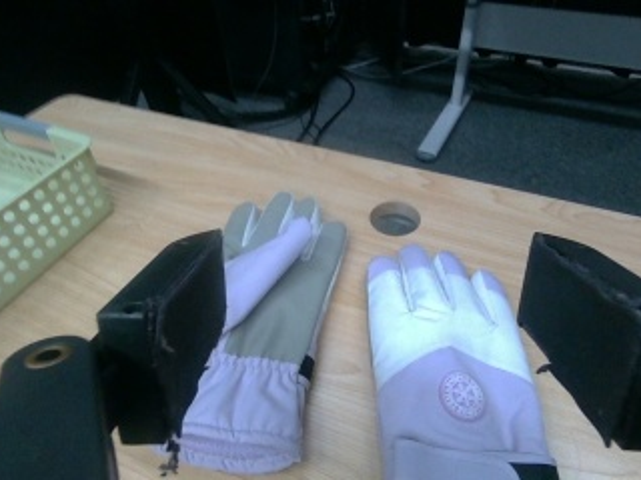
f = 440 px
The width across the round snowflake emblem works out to 1 inch.
